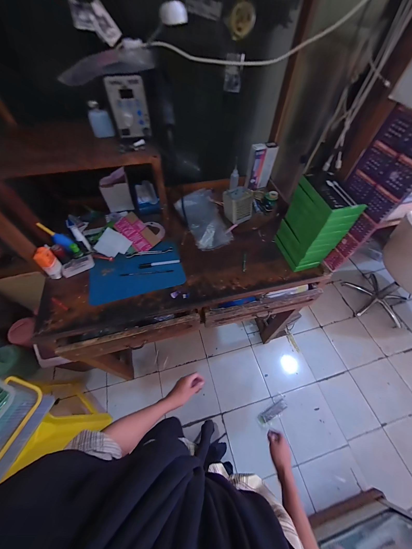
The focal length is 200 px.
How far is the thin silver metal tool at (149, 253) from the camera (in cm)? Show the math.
Edges: (125, 256), (173, 249)
True size across the line of sight ≈ 16.9 cm
Size in the image = √((173 − 125)² + (256 − 249)²) = 49 px
Depth = focal length × true size / size in the image = 200 × 16.9 / 49 = 69.0 cm
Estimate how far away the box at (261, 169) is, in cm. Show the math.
Edges: (265, 143), (255, 190)
True size across the line of sight ≈ 20.4 cm
Size in the image = √((265 − 255)² + (190 − 143)²) = 48 px
Depth = focal length × true size / size in the image = 200 × 20.4 / 48 = 85.0 cm
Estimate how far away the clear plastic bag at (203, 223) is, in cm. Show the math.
Edges: (189, 193), (216, 248)
True size across the line of sight ≈ 23.7 cm
Size in the image = √((216 − 189)² + (248 − 193)²) = 61 px
Depth = focal length × true size / size in the image = 200 × 23.7 / 61 = 77.7 cm
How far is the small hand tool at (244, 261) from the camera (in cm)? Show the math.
Edges: (244, 253), (244, 272)
True size across the line of sight ≈ 6.5 cm
Size in the image = 272 − 253 = 19 px
Depth = focal length × true size / size in the image = 200 × 6.5 / 19 = 68.4 cm
